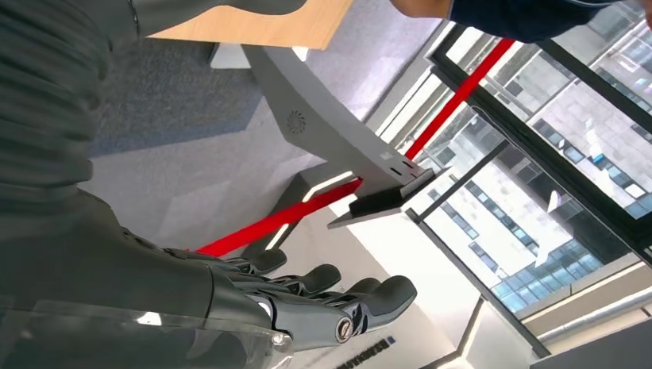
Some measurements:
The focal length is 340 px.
Could you figure out which of the spot at (457, 151) and the curved pale grey kiosk stand at (324, 129) is farther away?
the spot at (457, 151)
The spot at (491, 101) is less than 5 m from camera, true?
yes
I want to know how far the spot at (559, 78) is from the camera.
3.65 m
Which one is closer up, the spot at (132, 92) or the spot at (417, 278)?
the spot at (132, 92)
Work out how far the curved pale grey kiosk stand at (324, 129) is from the spot at (559, 78).
3.48 m
How far does the spot at (181, 226) lie from the point of view of this shot?
2.75 m
I want to know how far the spot at (456, 171) is from the camera.
4.42 m
